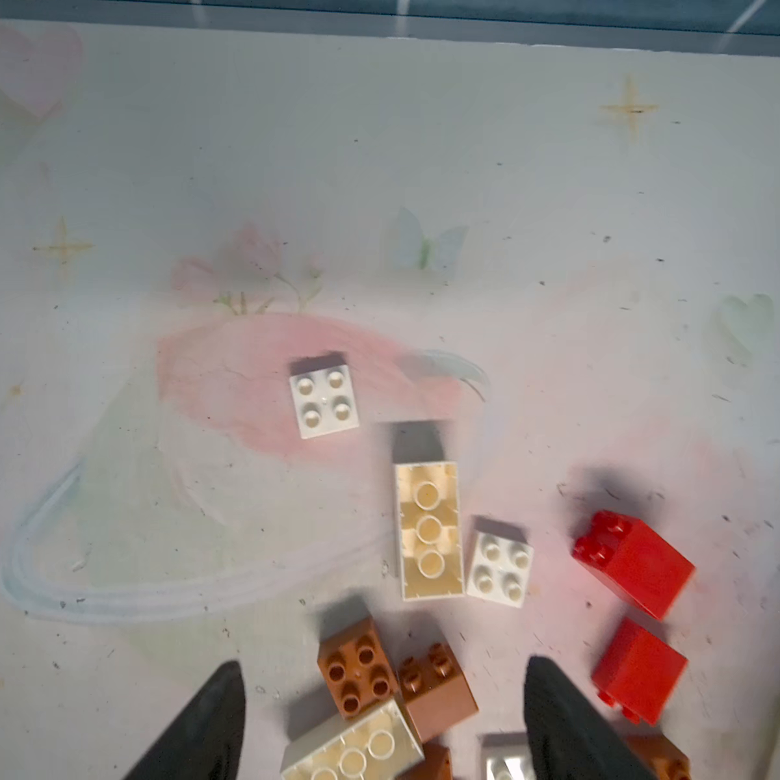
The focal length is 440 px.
<question>Would the small red lego at (623,550) appear on the right or left if this photo were shown mirrored?</question>
<answer>left</answer>
<question>Suppose a straight sweep across the picture passes the small red lego at (623,550) and then the brown brick at (354,664). Does it end on the left or right side?</question>
<answer>left</answer>
